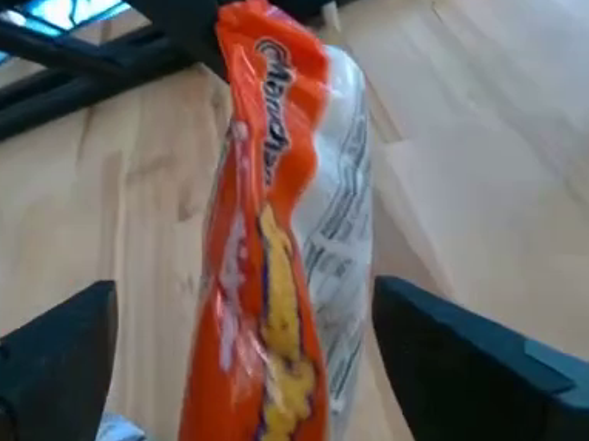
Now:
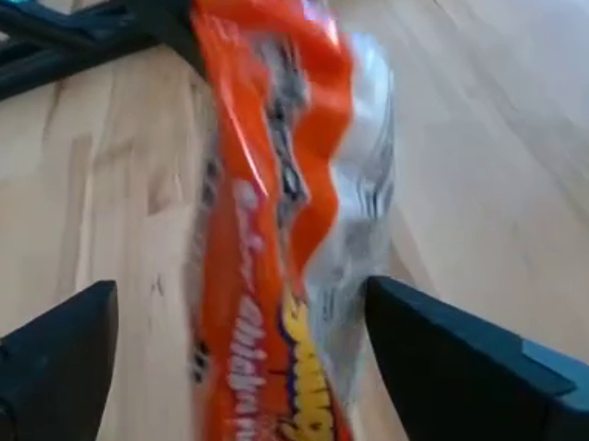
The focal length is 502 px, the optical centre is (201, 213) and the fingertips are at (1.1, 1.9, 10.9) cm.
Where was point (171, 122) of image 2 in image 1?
[197, 139]
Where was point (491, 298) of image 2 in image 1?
[499, 282]
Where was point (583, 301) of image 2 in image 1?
[585, 280]
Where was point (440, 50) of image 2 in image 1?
[445, 61]
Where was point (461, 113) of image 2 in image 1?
[466, 117]
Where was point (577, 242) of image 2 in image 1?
[578, 228]
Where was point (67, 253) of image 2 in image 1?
[103, 261]
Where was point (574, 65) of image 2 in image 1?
[572, 69]
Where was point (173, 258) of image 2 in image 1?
[201, 259]
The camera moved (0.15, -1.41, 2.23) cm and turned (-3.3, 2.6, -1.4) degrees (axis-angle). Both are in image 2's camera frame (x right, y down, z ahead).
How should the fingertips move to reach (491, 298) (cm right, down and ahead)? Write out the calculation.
Match in image 1: (499, 282)
Lens distortion: small
With the camera's turn undone = (499, 282) rotated by (3.3, -2.6, 1.4) degrees = (466, 258)
Disparity in y = 258 - 298 = -40 px
Pixels from centre = 258 - 213 = 45 px
Depth = (focal length * move down - pixels from centre * move ahead) / disparity = (502 * (-1.41) - 45 * 2.23) / (-40) = (-707.82 - 100.35) / (-40) = -808.17 / (-40) = 20.2 cm
Right of the camera = (x - centre x) * depth / focal length = (491 - 201) * 20.2 / 502 = 11.7 cm
Down from the camera = (y - centre y) * depth / focal length = (298 - 213) * 20.2 / 502 = 3.4 cm
From the fingertips = (right, down, depth) - fingertips = (11.7, 3.4, 20.2) - (1.1, 1.9, 10.9) = (10.6, 1.5, 9.3) cm
Between the fingers? no
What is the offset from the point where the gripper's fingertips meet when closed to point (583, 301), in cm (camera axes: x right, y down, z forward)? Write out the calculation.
Match in image 1: (585, 280)
Lens distortion: small
With the camera's turn undone = (585, 280) rotated by (3.3, -2.6, 1.4) degrees = (546, 258)
Disparity in y = 258 - 301 = -43 px
Pixels from centre = 258 - 213 = 45 px
Depth = (focal length * move down - pixels from centre * move ahead) / disparity = (502 * (-1.41) - 45 * 2.23) / (-43) = (-707.82 - 100.35) / (-43) = -808.17 / (-43) = 18.8 cm
Right of the camera ≈ 14.5 cm
Down from the camera ≈ 3.3 cm
From the fingertips = (right, down, depth) - fingertips = (14.5, 3.3, 18.8) - (1.1, 1.9, 10.9) = (13.4, 1.4, 7.9) cm
Between the fingers? no
